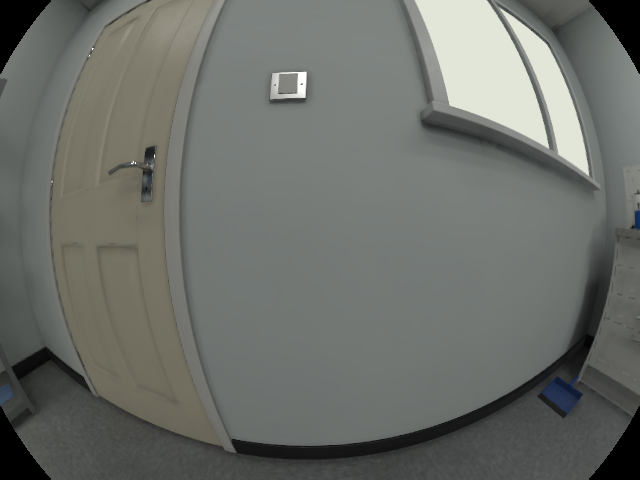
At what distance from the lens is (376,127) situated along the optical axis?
437 mm

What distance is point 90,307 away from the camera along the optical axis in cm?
45.3

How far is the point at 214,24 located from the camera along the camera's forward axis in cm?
36.9

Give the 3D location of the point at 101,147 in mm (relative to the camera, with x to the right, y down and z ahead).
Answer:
(-721, -305, 405)

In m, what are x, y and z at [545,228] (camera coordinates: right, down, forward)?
(0.828, -0.042, 0.486)

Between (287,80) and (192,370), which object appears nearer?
(287,80)

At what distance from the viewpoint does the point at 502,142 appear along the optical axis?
43.2 centimetres

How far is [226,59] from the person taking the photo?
0.400 meters

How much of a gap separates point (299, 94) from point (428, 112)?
0.974 ft

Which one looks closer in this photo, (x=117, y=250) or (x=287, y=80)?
(x=287, y=80)

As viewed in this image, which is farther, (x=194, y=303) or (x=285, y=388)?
(x=285, y=388)

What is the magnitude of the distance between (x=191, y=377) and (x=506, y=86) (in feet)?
4.677

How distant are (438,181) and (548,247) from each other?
2.000 ft

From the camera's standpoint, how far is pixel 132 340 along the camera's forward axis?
0.467m

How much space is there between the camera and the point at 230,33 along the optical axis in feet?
1.275

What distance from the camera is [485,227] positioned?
471 millimetres

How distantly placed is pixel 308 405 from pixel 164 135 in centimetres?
83.9

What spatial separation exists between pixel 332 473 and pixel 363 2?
1.616m

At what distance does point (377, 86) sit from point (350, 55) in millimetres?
119

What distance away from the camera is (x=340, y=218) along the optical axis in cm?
45.3

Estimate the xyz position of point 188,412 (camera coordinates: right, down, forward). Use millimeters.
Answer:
(-467, 613, 495)
